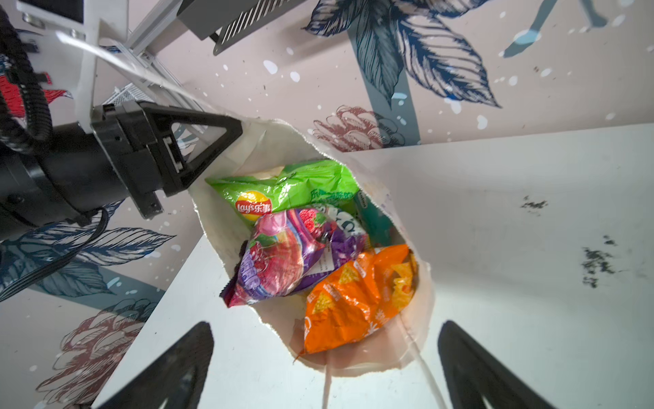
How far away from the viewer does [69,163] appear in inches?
5.81

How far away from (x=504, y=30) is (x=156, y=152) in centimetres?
45.7

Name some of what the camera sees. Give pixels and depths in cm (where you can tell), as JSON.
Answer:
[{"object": "handle", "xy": [421, 357]}, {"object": "orange packet", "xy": [353, 294], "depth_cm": 18.0}]

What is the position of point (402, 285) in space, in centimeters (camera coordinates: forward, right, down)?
(18.3, 6.1, 6.2)

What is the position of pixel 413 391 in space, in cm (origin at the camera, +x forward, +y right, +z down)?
(28.0, 10.8, 21.6)

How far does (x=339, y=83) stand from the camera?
0.49 m

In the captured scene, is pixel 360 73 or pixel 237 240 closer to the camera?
pixel 237 240

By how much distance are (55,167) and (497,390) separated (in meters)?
0.24

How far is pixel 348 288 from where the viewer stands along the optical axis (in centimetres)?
18.2

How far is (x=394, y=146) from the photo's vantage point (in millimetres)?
551

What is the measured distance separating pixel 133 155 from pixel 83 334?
706 millimetres

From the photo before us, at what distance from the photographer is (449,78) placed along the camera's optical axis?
401mm

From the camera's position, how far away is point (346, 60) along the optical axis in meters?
0.45

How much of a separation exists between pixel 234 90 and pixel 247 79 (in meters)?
0.07

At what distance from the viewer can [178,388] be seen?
0.08 metres

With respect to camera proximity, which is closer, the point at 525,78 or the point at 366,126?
the point at 525,78

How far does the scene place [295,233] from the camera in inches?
8.16

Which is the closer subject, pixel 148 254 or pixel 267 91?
pixel 267 91
